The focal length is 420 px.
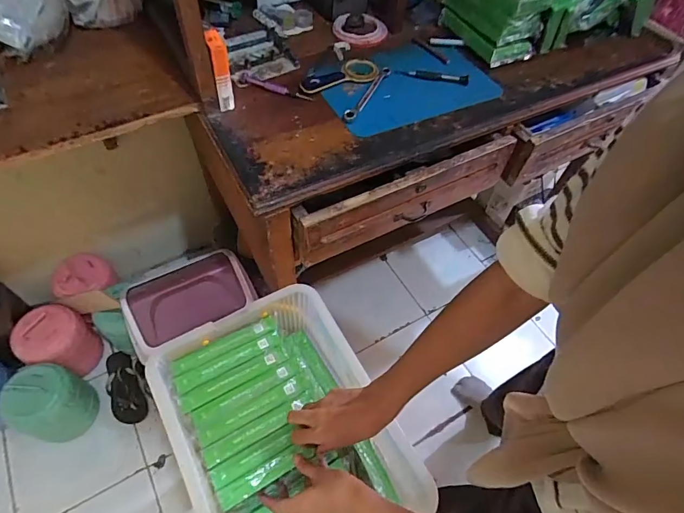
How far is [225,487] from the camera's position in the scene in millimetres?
507

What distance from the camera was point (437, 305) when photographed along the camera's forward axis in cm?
134.5

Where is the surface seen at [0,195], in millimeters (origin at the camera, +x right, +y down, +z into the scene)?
(-832, -149, 1019)

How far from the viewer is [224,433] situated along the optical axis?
0.536 metres

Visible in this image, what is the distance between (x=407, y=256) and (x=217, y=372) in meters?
0.956

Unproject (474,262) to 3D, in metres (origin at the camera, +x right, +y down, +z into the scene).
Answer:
(0.457, 0.019, 1.443)

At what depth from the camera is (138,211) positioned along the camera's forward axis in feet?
4.042

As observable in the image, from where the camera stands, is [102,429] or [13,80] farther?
[102,429]

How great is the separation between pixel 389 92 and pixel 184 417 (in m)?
0.588

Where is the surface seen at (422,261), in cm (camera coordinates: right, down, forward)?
(27.8, 1.7, 143.6)

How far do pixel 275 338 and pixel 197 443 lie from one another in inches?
6.61

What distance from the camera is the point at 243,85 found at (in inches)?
26.95

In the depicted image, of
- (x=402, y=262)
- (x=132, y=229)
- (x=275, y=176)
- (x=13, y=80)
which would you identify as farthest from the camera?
(x=402, y=262)

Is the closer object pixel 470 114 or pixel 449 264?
pixel 470 114

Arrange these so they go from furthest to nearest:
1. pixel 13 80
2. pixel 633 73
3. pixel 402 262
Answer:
1. pixel 402 262
2. pixel 633 73
3. pixel 13 80

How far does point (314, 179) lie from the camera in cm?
58.5

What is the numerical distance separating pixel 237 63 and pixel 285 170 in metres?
0.257

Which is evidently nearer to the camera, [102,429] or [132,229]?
[102,429]

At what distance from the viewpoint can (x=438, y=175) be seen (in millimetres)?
649

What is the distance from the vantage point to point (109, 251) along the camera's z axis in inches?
49.34

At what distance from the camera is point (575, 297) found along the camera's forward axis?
291mm

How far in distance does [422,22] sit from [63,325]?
1.087m

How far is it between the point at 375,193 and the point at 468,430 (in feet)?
2.700
